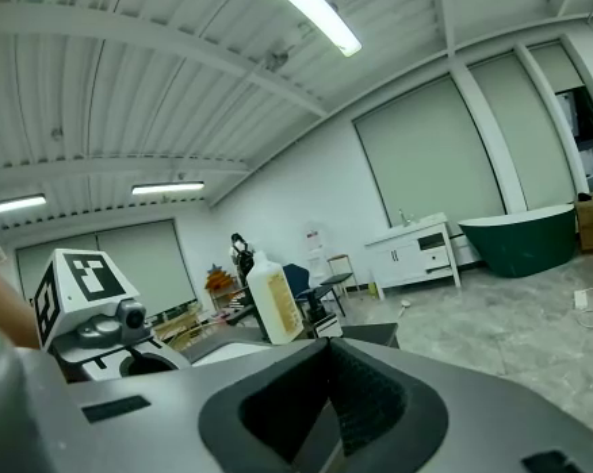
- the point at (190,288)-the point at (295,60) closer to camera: the point at (295,60)
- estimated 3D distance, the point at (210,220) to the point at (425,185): 4.9 metres
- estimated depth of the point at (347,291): 3.3 metres
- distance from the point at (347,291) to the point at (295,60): 3.3 metres
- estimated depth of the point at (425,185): 2.4 metres
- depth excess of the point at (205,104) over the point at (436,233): 0.3 metres
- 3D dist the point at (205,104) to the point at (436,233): 3.1 metres
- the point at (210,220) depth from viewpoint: 5.2 metres
